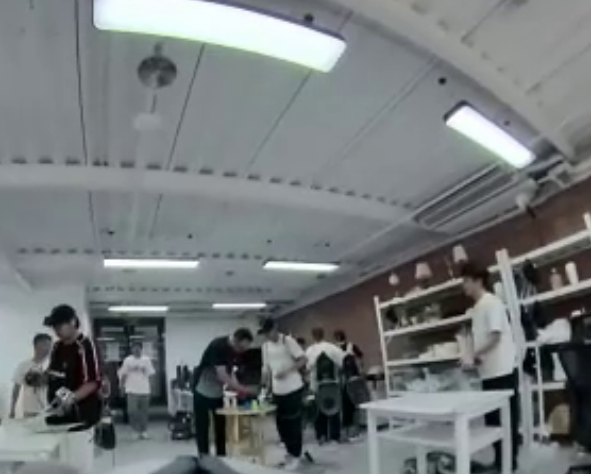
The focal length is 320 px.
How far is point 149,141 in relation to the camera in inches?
93.75

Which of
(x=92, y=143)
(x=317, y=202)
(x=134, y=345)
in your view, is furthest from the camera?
(x=134, y=345)

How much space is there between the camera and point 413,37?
177.9 centimetres

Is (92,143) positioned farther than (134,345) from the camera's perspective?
No

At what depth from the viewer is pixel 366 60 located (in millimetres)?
2125

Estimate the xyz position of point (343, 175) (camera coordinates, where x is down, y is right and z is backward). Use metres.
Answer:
(-0.613, 0.481, -3.350)

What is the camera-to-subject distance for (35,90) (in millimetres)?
1609

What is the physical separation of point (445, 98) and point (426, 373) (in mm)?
2978

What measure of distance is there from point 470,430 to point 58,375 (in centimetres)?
274.6

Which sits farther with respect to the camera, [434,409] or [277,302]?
[277,302]

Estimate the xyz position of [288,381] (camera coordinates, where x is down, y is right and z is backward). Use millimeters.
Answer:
(1465, -24, -3116)

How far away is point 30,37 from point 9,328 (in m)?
4.131

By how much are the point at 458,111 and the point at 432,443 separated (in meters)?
2.028

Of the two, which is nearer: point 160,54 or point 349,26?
point 160,54

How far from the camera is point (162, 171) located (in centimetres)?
270.4

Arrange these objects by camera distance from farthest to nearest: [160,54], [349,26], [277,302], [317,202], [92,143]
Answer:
[277,302] → [317,202] → [92,143] → [349,26] → [160,54]

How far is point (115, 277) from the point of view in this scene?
4.157 meters

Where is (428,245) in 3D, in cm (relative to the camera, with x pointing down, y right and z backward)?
(8.2, 187.3, -465.8)

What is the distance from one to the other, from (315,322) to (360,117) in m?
3.803

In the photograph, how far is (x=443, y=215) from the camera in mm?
4052

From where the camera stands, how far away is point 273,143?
2.748m

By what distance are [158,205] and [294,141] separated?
1.549 metres

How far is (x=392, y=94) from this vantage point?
7.995ft
